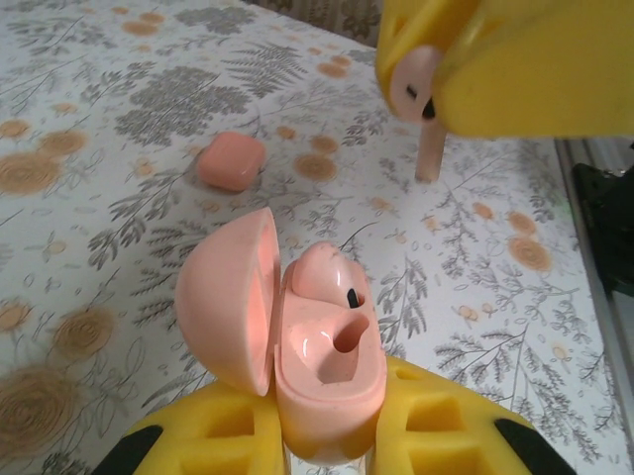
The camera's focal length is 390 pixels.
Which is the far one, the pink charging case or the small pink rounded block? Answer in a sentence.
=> The small pink rounded block is the farther one.
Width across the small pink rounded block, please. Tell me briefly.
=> Something like 45 mm.
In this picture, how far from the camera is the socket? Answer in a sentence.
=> Its depth is about 81 mm.
